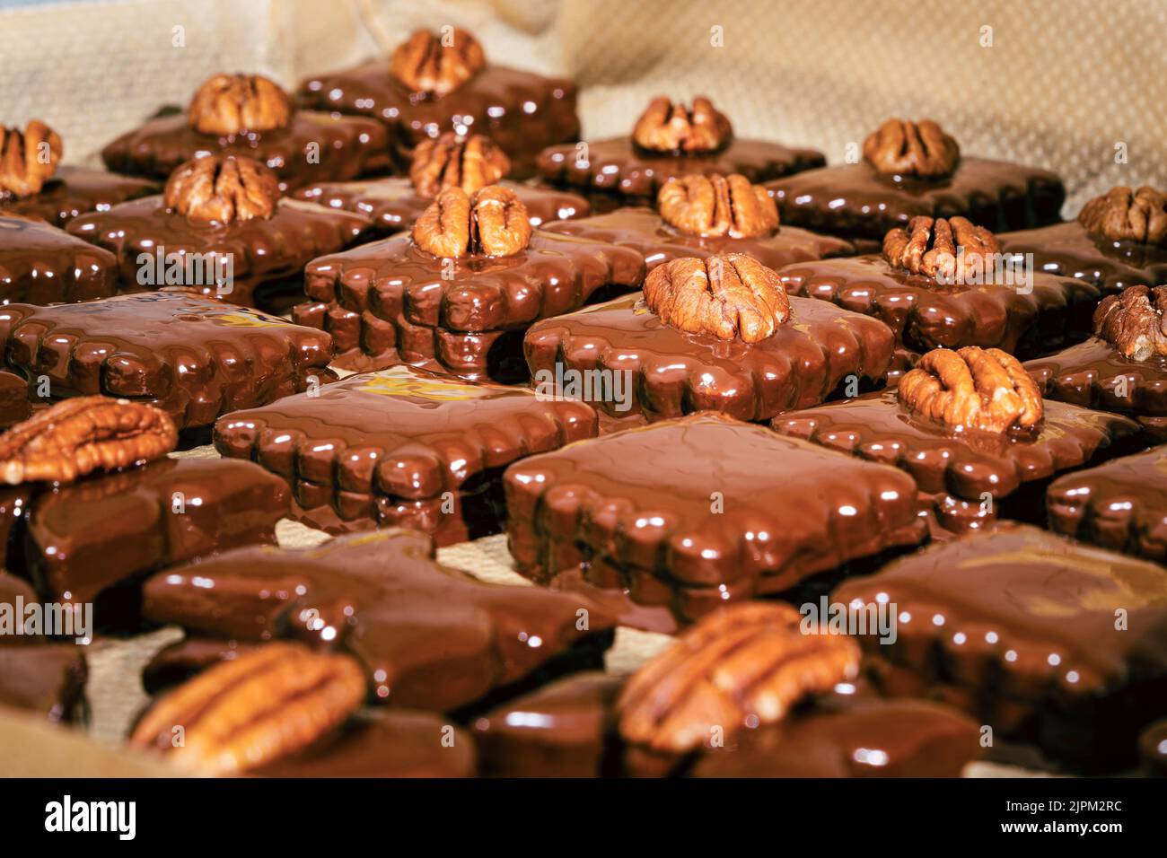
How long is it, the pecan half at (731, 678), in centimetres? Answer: Probably 2.8 centimetres.
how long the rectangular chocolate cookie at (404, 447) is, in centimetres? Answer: Best guess, 5.6 centimetres.
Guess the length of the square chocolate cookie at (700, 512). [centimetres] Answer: About 5.7 centimetres, I think.
